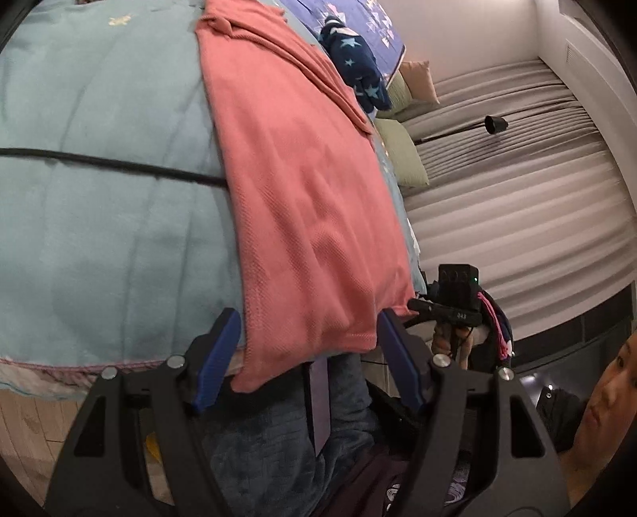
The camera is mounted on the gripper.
the camera and the point at (444, 115) more than 40 in apart? -> yes
Is the camera more than 20 in away from the point at (249, 407)? -> no
What's the z-distance of the point at (466, 296) from the camera? Roughly is fine. -> 13 in
Is the point at (323, 348) farther from the camera than the point at (447, 421)? -> yes
